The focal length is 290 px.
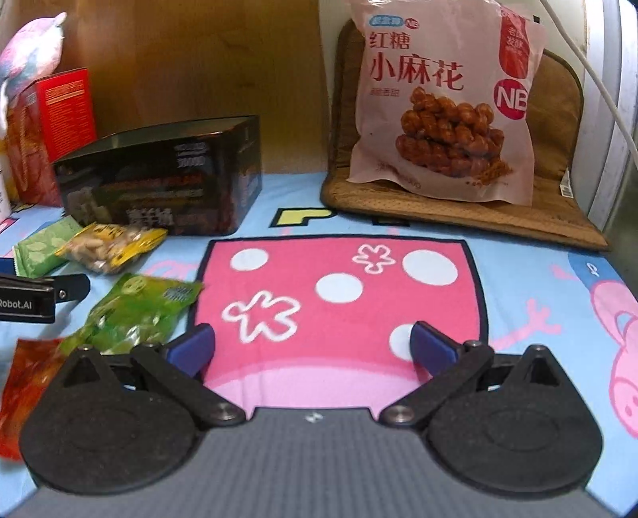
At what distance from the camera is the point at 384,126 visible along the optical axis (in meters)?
0.290

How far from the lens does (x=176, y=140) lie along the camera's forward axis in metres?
0.201

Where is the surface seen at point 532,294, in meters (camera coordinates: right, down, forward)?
(0.164, 0.029, 0.175)

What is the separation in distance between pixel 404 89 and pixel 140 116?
39.6cm

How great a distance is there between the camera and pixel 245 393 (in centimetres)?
12.8

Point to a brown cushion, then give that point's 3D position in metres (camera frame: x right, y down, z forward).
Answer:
(459, 215), at (0.134, -0.036, 0.247)

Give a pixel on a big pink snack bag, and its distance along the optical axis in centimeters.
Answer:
[443, 100], 24.3 centimeters

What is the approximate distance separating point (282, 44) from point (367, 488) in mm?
405

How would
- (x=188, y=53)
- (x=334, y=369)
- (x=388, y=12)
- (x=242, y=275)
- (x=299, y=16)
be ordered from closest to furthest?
(x=334, y=369), (x=242, y=275), (x=388, y=12), (x=299, y=16), (x=188, y=53)

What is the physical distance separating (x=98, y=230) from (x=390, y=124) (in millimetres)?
300

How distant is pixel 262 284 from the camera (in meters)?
0.194

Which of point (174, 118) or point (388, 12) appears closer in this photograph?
point (388, 12)

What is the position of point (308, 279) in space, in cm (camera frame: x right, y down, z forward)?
(-0.3, 1.6, 19.6)

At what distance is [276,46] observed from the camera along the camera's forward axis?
0.306 meters

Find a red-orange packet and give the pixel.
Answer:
(24,383)

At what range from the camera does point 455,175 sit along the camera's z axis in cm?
27.4

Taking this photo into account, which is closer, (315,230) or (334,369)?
(334,369)

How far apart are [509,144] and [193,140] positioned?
299mm

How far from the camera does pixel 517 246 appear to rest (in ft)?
0.742

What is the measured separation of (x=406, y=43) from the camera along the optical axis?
237 mm
